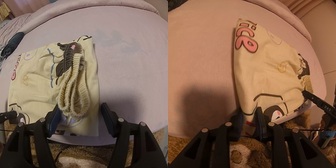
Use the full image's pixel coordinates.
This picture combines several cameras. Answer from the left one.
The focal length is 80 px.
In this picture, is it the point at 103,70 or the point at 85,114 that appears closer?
the point at 85,114

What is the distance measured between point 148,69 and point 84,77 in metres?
0.123

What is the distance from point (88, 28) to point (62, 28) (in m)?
0.123

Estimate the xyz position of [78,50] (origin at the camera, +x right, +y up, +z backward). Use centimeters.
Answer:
(-1.1, 6.0, -13.5)

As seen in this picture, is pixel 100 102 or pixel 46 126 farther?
pixel 100 102

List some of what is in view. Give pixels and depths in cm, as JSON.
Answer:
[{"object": "yellow cartoon pants", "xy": [37, 83], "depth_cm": 12.9}, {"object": "lilac bed", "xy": [140, 58], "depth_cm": 12.2}, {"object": "waistband", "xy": [74, 90], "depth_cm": 10.2}]

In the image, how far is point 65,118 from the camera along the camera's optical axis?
9.2 cm

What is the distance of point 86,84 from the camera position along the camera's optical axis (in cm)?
11.9

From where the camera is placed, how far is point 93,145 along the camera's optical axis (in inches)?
3.74

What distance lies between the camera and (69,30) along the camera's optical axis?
23.0 cm

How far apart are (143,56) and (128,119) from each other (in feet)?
0.410

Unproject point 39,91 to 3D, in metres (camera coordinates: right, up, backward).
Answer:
(-0.078, -0.012, -0.123)

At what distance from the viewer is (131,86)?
11.0cm

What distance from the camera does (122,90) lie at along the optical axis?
11.1 cm

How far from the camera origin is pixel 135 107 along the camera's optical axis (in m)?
0.097

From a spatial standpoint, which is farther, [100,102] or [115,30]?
[115,30]

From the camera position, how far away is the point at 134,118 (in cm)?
9.1

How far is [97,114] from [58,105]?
0.057 meters
